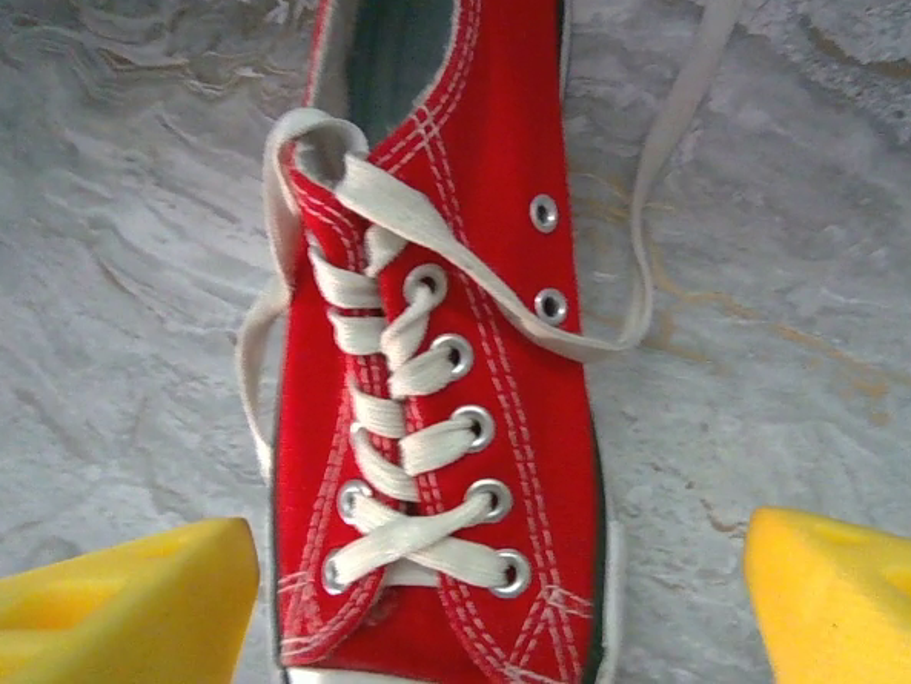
Which direction, left or right as seen by the camera, moves the shoe @ column 449, row 537 horizontally farther from the marble @ column 807, row 372?
a) left
b) right
-> a
Reading the image from its right edge, does the shoe @ column 449, row 537 come later than the marble @ column 807, row 372?
a) no
b) yes
-> b
